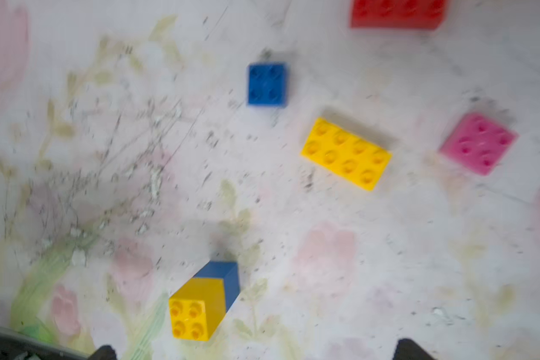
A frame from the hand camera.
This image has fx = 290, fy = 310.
- More than 5.6cm wide: is that true of the small blue brick @ 266,74?
[A] No
[B] Yes
- [A]
